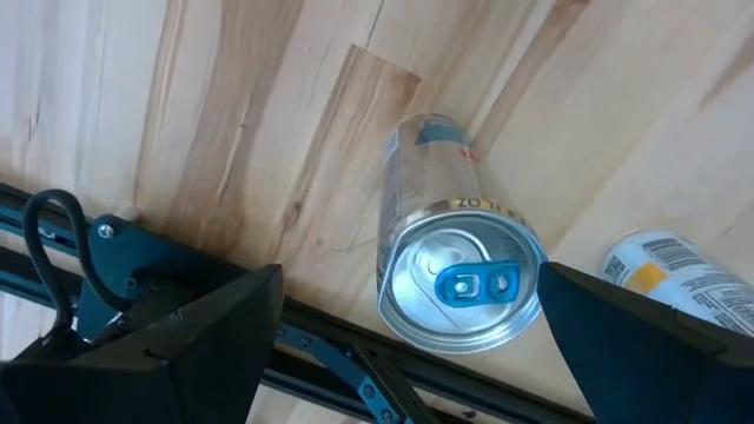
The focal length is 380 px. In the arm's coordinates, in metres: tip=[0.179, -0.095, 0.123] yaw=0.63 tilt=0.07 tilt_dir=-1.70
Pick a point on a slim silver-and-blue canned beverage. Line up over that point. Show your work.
Slim silver-and-blue canned beverage: at (462, 257)
Spot straight below the gripper: (414, 273)
Offset right in the image: about 0.013 m
Offset up in the image: about 0.006 m
Image right, in the arm's axes = (cos(yaw), sin(yaw)) = (cos(0.63), sin(0.63)) = (0.808, 0.589)
Image up, in the arm's axes = (-sin(yaw), cos(yaw)) = (-0.589, 0.808)
Move = offset right * image right + offset up * image up = 0.013 * (0.808, 0.589) + 0.006 * (-0.589, 0.808) = (0.007, 0.013) m
Target = tip + move = (0.179, -0.095) + (0.007, 0.013) = (0.186, -0.082) m
Length of the move = sqrt(0.007^2 + 0.013^2) = 0.015 m
Lined up already (within 0.02 m)? 0.015 < 0.02, so yes
